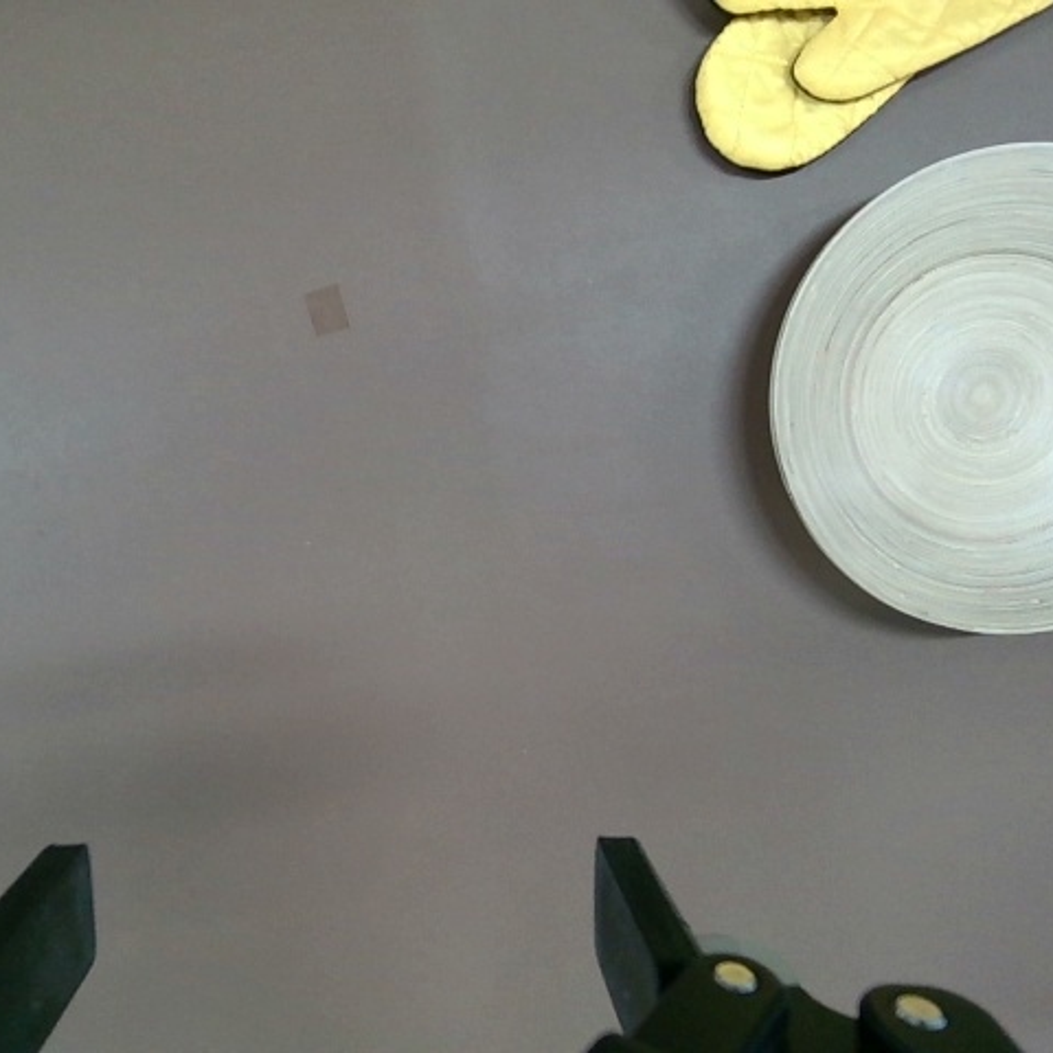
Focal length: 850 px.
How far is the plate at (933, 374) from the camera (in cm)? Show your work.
Actual span: about 28.2 cm
Edge pixels: (933, 165), (933, 621)
Apparent span = 621 - 165 = 456 px
Depth = focal length * actual span / apparent span = 850 * 28.2 / 456 = 52.6 cm
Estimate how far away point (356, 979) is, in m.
0.610
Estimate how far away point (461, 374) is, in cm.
56.6
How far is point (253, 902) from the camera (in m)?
0.608
